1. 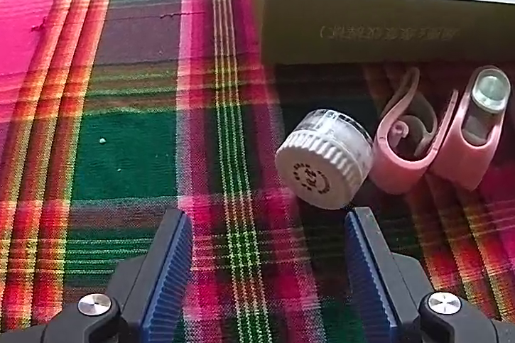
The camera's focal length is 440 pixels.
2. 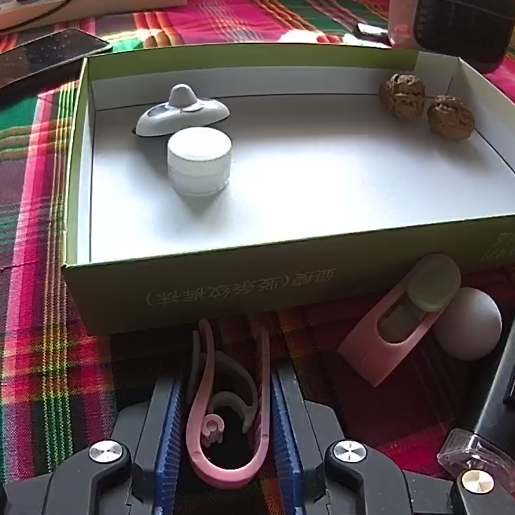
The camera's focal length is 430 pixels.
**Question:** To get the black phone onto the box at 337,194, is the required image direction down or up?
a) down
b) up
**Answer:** a) down

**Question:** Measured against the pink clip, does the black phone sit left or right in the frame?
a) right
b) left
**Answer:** b) left

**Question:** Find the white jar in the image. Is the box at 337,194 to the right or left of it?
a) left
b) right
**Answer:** b) right

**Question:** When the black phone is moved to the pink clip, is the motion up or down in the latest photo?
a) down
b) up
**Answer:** a) down

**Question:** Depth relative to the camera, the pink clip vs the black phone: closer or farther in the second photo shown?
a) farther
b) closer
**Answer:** b) closer

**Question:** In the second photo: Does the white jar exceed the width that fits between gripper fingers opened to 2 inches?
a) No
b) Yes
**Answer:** a) No

